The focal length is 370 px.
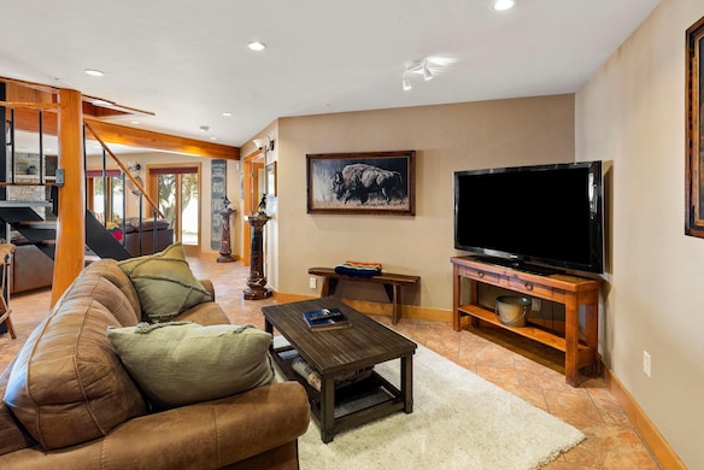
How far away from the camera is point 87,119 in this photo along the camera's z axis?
15.3ft

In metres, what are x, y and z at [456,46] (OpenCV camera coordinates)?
(0.69, -1.24, 2.46)

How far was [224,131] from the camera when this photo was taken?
5.62 m

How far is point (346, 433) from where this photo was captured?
2.02 metres

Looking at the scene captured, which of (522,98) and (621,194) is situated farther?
(522,98)

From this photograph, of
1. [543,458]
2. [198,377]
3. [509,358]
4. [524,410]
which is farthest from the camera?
[509,358]

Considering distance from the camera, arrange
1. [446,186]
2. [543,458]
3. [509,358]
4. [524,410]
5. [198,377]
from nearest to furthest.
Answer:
1. [198,377]
2. [543,458]
3. [524,410]
4. [509,358]
5. [446,186]

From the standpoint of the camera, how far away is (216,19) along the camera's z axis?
2.13 metres

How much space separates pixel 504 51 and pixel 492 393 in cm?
227

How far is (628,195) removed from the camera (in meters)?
2.28

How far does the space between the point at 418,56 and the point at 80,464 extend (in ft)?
8.97

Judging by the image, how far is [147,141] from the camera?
222 inches

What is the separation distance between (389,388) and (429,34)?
2200mm

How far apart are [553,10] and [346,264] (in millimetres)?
2854

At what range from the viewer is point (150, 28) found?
7.37 ft

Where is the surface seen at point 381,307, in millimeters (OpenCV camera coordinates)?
(328, 811, 4175)

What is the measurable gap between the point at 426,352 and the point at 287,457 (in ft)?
6.75

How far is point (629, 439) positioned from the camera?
6.53 ft

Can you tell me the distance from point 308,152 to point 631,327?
11.2 ft

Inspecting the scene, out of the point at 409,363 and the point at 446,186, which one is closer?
the point at 409,363

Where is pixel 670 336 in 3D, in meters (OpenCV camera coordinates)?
(1.53, 0.49, 1.79)

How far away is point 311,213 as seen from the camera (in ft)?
14.3

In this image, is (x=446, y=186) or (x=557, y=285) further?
(x=446, y=186)
